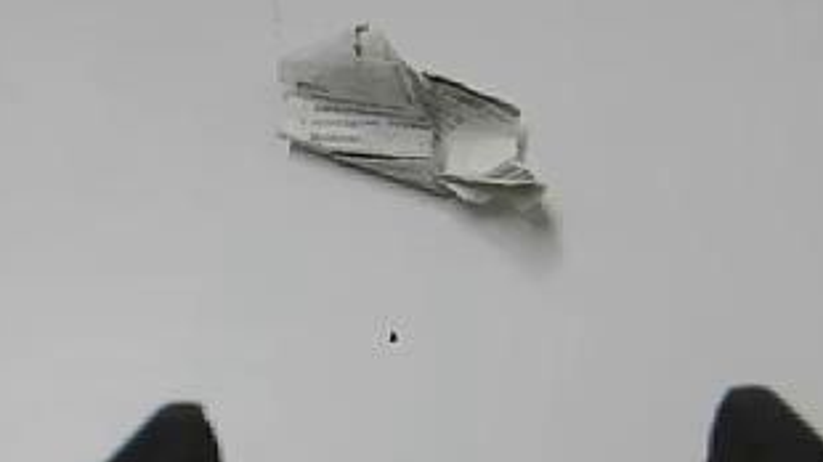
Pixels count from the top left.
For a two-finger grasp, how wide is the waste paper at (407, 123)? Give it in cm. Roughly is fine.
3 centimeters
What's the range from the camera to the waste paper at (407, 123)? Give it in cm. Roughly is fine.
39 centimeters
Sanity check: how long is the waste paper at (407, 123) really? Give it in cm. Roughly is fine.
8 centimeters
